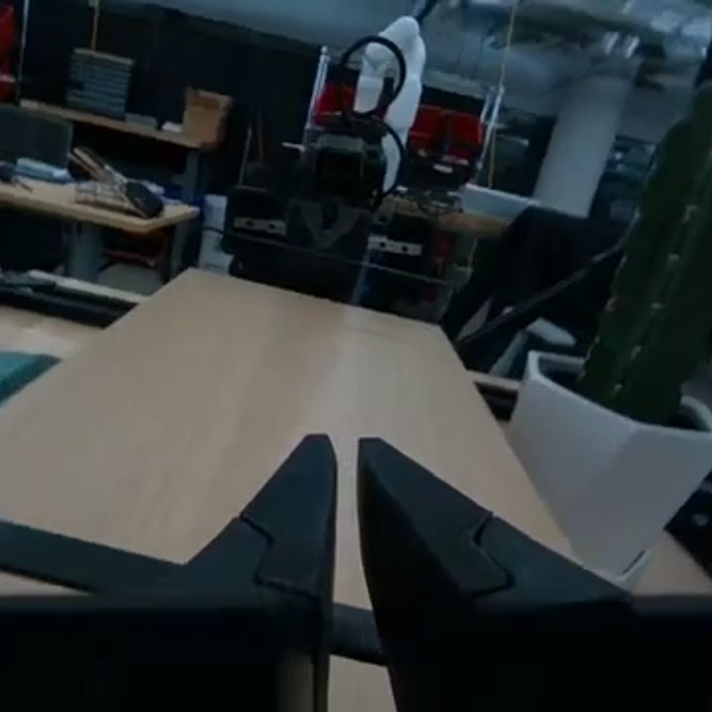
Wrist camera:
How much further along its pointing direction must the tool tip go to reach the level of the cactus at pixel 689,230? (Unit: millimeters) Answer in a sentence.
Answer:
The remaining forward travel before the fingers are even with the cactus at pixel 689,230 is 313mm.
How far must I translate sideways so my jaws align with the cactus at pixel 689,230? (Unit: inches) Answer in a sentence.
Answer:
To be in line with the cactus at pixel 689,230, the fingertips should slide 9.6in right.
